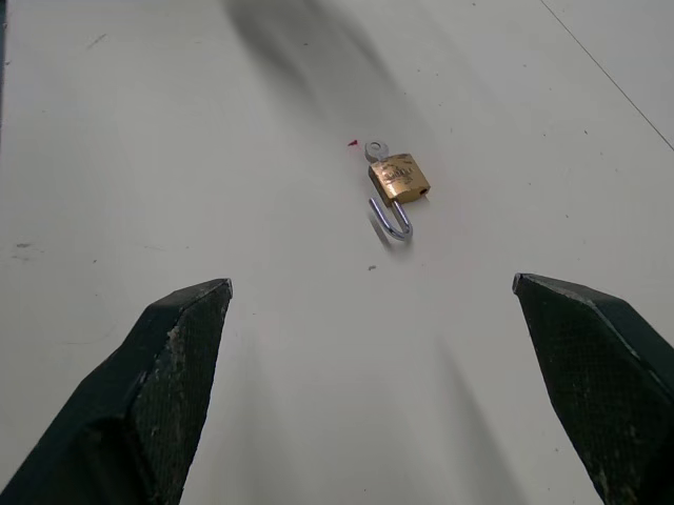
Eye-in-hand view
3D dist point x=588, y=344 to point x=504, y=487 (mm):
106
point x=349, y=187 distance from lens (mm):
203
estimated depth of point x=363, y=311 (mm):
174
